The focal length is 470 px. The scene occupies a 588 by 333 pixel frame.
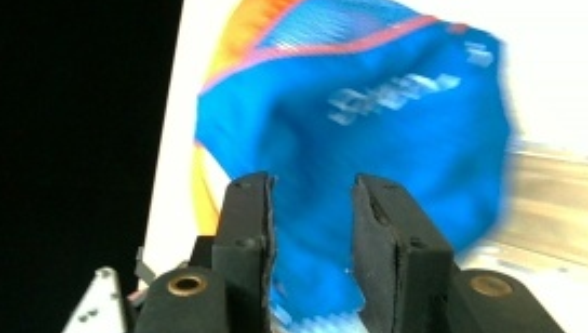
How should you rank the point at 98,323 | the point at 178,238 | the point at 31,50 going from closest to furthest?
the point at 98,323 → the point at 178,238 → the point at 31,50

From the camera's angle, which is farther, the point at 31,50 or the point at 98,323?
the point at 31,50

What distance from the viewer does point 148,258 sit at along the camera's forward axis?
1.987ft

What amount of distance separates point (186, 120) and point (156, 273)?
7.89 inches

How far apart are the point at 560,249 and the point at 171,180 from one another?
429 mm

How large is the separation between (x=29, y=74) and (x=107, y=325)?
2.438 feet

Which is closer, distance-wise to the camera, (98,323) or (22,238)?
(98,323)

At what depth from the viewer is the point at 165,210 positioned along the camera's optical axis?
0.586 meters

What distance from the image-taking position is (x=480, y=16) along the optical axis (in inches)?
13.31

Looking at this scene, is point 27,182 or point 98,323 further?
point 27,182

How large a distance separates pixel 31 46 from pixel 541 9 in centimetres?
83.1

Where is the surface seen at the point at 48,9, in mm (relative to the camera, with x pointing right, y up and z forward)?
(-448, 286, 840)

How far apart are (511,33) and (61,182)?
2.814ft

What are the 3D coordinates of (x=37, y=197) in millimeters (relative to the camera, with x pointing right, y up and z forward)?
(-503, -62, 892)

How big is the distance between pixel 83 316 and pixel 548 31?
0.334 metres

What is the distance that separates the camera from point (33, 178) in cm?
88.0

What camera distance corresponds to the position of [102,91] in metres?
0.927

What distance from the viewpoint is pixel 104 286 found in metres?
0.266

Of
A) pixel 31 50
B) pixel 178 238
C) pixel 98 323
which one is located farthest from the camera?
pixel 31 50

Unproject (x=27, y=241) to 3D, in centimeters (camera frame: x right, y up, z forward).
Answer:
(-53.0, -14.8, 89.8)

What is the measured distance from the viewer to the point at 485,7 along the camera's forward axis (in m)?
0.337

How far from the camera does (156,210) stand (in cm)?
59.8

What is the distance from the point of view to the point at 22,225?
886mm
